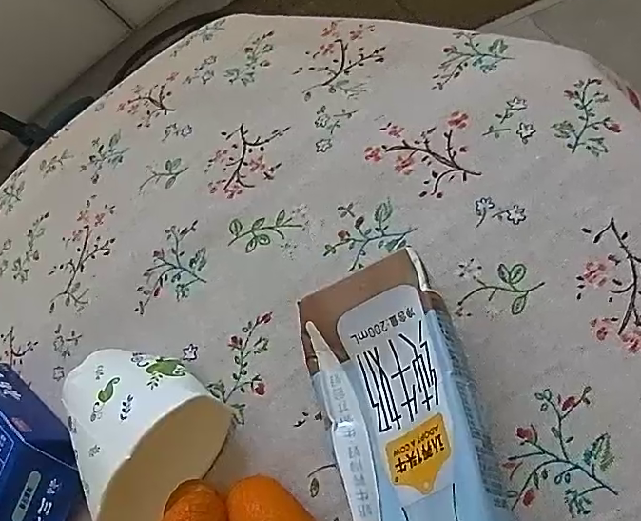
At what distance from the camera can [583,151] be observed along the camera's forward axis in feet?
0.787

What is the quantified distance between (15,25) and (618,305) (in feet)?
3.116

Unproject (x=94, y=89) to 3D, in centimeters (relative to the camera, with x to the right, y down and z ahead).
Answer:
(-39.0, -32.6, 97.5)

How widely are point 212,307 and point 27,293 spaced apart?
0.162m

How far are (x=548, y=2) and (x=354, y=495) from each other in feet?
2.249

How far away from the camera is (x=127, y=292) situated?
1.055 ft

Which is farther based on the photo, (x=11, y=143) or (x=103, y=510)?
(x=11, y=143)

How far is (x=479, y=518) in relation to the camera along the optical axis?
15.5cm

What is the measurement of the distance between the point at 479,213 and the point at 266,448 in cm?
13.6

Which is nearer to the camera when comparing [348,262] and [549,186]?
[549,186]

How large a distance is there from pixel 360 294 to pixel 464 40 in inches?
7.29

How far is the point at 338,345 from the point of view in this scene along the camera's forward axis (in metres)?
0.216

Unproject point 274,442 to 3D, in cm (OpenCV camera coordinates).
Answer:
(-1.9, 7.6, 23.9)

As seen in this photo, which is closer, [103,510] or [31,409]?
[103,510]

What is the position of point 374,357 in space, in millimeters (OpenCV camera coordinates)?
(19, 35, 209)

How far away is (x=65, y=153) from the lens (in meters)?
0.418

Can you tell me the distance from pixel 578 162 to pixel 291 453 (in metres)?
0.177

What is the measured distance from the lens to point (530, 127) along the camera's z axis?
25.9 cm

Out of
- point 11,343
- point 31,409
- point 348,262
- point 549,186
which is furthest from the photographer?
point 11,343

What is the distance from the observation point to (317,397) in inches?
8.56

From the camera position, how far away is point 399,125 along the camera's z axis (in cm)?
29.4

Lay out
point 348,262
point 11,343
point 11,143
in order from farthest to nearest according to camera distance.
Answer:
point 11,143 > point 11,343 > point 348,262

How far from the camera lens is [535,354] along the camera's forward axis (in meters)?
0.208
